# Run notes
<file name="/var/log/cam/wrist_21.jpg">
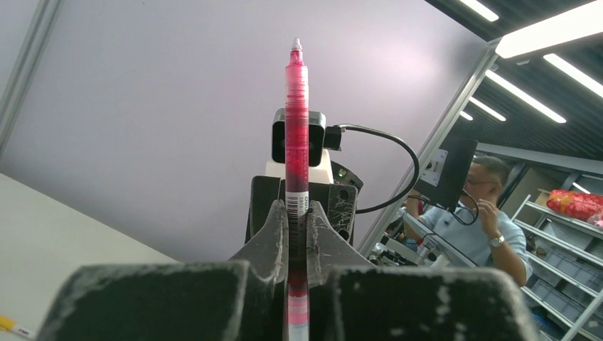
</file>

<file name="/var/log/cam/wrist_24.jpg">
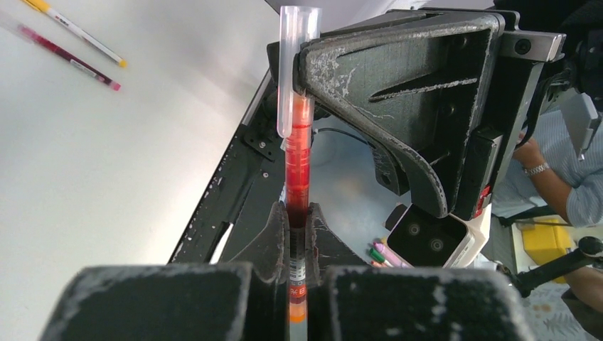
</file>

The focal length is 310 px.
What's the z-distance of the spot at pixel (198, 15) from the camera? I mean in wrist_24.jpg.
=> 54.0 cm
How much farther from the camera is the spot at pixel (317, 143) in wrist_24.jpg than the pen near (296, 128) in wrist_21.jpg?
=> 52.4 cm
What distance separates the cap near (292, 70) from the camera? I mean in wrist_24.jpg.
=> 10.6 cm
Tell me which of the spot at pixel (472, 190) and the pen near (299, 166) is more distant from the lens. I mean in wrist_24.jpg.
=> the spot at pixel (472, 190)
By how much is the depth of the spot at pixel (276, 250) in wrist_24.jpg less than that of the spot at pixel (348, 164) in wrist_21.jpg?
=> 77.2 cm
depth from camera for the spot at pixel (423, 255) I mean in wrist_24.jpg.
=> 19.6 cm
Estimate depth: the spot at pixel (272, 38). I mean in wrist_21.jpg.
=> 79.5 cm
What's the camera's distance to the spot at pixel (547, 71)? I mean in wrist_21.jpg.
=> 292.3 cm
